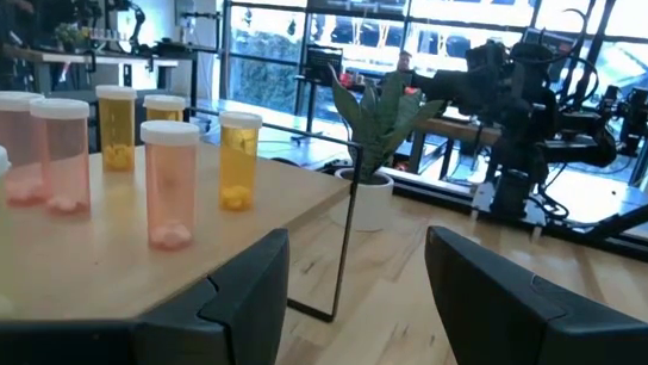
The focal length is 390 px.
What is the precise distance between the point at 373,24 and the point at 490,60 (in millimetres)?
3866

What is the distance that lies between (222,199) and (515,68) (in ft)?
1.741

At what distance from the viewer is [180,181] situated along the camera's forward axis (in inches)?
7.54

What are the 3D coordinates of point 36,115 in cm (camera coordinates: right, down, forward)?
(-14.8, -3.5, 19.6)

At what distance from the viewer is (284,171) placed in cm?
35.6

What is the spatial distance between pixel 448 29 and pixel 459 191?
3.609 meters

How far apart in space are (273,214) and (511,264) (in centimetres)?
19.3

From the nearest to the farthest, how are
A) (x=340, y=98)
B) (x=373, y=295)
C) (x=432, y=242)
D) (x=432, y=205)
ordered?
(x=432, y=242)
(x=373, y=295)
(x=340, y=98)
(x=432, y=205)

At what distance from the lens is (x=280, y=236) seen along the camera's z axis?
0.324 feet

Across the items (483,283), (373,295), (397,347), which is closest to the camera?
(483,283)

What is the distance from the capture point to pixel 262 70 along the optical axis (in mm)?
4673

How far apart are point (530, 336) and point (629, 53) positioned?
442.5 centimetres

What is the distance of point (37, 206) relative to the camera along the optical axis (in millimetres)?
224

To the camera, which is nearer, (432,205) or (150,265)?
(150,265)

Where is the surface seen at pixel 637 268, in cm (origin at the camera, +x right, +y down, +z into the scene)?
(49.0, 13.5, 60.0)

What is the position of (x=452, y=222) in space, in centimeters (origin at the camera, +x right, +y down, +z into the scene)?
(22.7, 7.1, 68.7)

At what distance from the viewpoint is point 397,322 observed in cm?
40.3

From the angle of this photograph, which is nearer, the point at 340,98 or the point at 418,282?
the point at 418,282

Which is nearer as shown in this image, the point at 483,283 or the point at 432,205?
the point at 483,283

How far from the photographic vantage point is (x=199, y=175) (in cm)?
31.5

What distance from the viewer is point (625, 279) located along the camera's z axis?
0.559 meters

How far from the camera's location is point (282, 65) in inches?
180.51

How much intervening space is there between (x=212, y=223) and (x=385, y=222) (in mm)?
425
